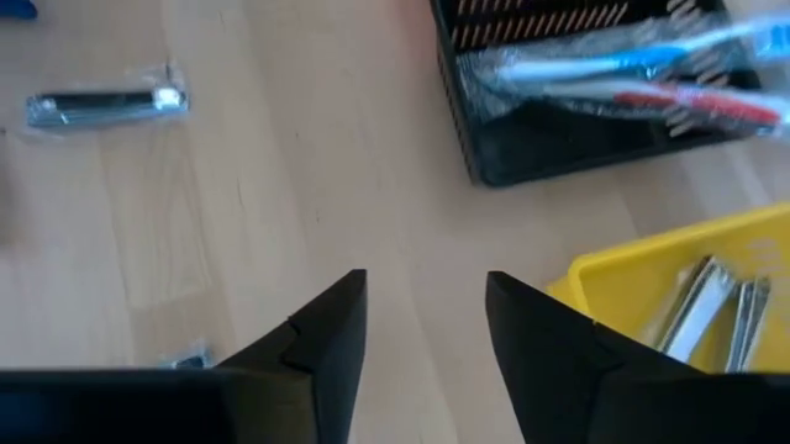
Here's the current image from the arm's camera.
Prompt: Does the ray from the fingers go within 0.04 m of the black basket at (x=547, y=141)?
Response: no

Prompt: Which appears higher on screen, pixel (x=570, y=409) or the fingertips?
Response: the fingertips

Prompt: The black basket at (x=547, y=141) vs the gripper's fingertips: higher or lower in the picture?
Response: higher

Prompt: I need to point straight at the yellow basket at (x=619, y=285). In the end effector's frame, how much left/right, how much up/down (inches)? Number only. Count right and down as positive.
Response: (4.6, 2.3)

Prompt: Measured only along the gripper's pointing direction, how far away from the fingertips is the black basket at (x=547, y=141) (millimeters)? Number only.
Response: 149

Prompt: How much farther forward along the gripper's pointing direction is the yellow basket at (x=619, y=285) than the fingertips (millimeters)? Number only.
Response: 102

